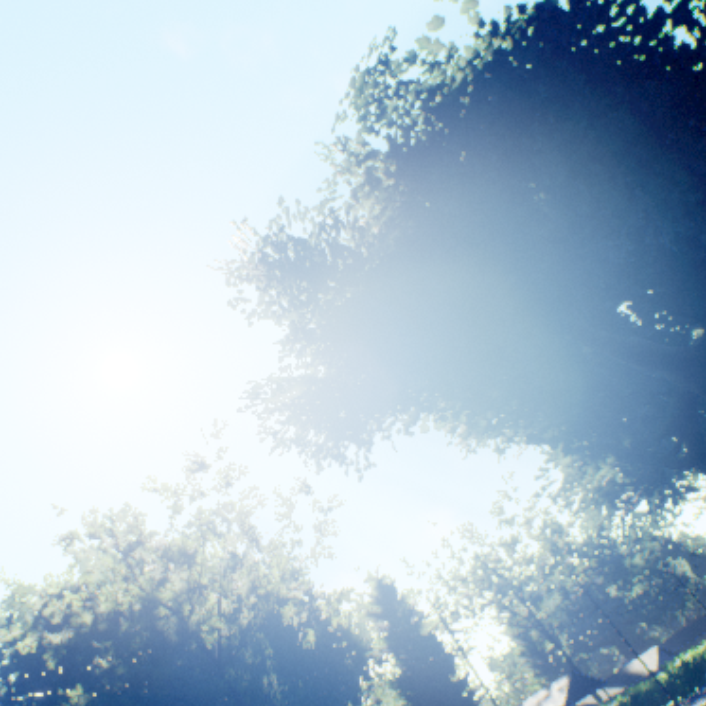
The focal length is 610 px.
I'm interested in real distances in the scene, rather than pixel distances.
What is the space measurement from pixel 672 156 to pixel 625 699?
154 ft

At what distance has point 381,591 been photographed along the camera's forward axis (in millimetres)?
47523

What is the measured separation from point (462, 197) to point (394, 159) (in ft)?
13.2

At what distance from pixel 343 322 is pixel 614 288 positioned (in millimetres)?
12626

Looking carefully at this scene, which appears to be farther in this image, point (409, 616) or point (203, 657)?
point (409, 616)

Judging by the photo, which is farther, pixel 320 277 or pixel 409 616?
pixel 409 616

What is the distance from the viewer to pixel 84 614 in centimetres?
2907

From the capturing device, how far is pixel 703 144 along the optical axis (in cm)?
1889

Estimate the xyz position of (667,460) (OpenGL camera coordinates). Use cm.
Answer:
(1536, -553, -3163)

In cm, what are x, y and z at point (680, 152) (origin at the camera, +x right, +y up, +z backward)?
(934, 571, -1915)

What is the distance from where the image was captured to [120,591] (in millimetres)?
29373

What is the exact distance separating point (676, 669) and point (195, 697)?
46933 millimetres

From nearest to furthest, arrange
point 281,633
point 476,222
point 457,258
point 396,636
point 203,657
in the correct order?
1. point 476,222
2. point 457,258
3. point 203,657
4. point 396,636
5. point 281,633

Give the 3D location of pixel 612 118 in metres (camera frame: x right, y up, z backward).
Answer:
(7.19, 6.56, -18.56)

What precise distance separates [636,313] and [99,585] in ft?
151

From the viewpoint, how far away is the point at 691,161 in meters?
19.3

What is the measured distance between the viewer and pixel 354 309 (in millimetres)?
22762

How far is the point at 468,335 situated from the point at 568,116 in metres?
8.07

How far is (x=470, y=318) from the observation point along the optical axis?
2403cm

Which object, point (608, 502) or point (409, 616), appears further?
point (409, 616)

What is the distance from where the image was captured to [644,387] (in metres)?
29.3

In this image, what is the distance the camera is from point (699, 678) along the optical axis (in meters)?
62.6

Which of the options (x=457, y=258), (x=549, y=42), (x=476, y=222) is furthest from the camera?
(x=457, y=258)
